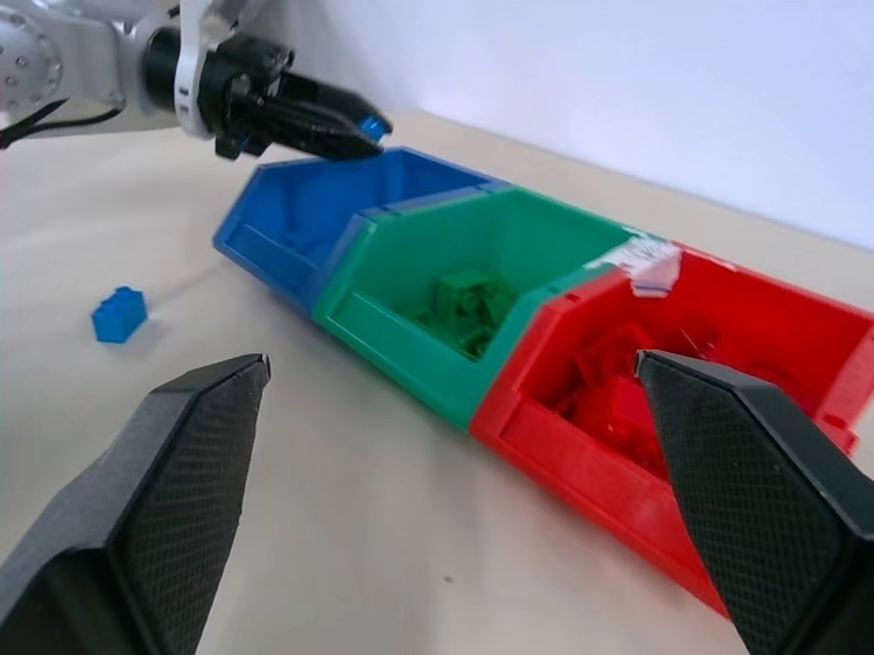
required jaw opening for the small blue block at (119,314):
2.3 centimetres.
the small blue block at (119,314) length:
3.6 centimetres.
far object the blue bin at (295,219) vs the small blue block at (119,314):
The blue bin.
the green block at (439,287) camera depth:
34.4 centimetres.
